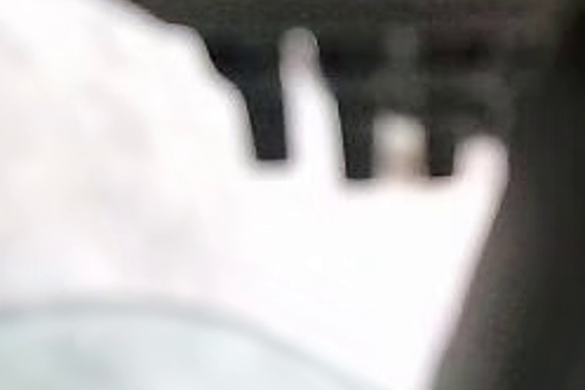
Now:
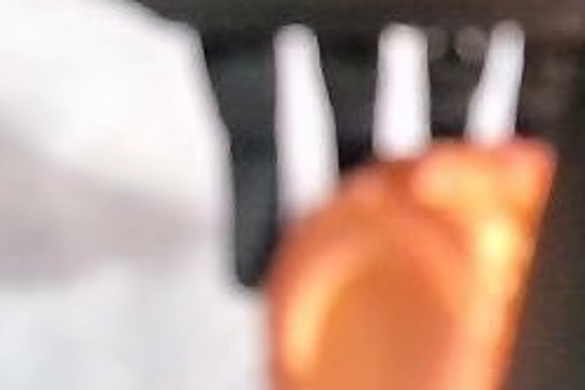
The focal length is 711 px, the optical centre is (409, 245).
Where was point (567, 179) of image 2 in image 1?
on the gripper
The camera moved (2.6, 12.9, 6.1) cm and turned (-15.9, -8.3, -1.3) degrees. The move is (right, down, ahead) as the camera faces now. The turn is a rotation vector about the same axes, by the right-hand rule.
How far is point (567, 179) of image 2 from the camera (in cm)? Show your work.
Match in image 1: it moves with the camera, so can't triangulate
Depth ≈ 6.0 cm
